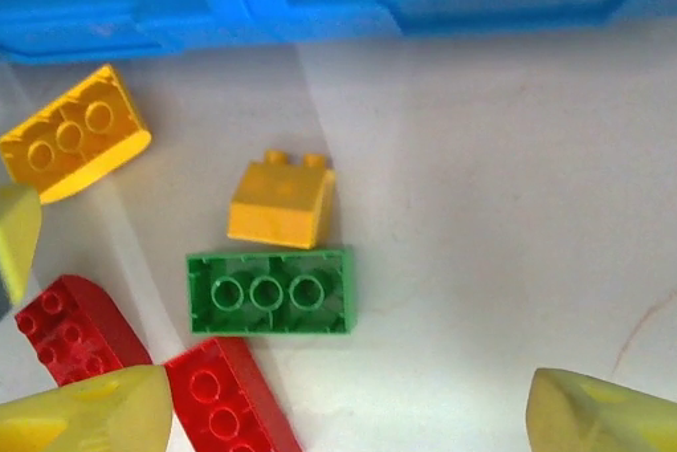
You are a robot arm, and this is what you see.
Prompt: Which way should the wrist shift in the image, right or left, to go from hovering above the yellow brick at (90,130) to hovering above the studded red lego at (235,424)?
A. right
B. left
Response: A

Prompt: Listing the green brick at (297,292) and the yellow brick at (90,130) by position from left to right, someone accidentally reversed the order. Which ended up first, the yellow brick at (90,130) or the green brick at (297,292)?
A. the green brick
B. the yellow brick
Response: A

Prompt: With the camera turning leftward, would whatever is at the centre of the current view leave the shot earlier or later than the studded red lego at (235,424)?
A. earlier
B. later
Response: A

